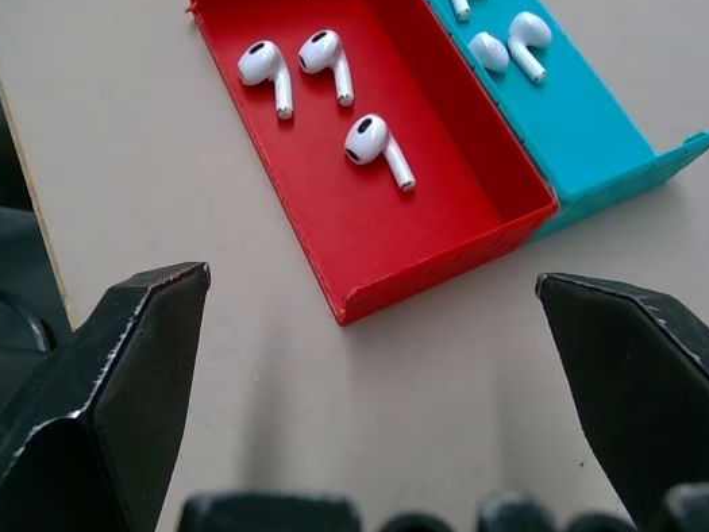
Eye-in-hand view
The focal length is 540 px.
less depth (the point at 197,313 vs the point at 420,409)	the point at 197,313
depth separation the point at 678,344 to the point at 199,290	2.9 centimeters
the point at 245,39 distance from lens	21.2 centimeters
